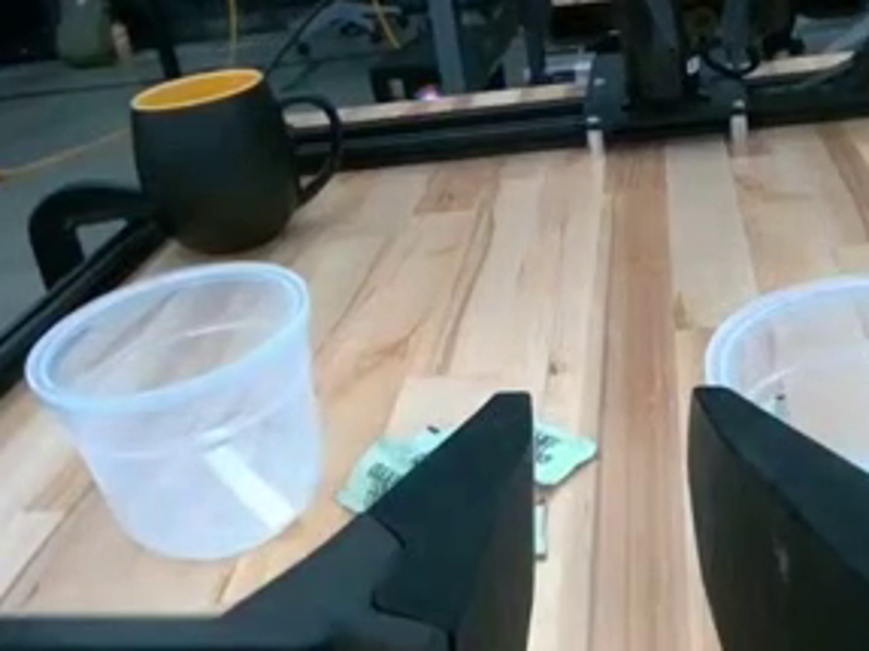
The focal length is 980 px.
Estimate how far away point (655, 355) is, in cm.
46.9
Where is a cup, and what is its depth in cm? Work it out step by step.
Position in the image: (216, 328)
Endpoints: (135, 285), (288, 522)
Apparent size = √((288 − 135)² + (522 − 285)²) = 282 px
Physical size ≈ 11.4 cm
Distance = focal length × physical size / apparent size = 980 × 11.4 / 282 = 39.6 cm
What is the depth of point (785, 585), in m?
0.077
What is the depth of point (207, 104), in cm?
61.2
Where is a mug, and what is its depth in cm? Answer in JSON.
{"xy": [225, 189], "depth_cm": 62.7}
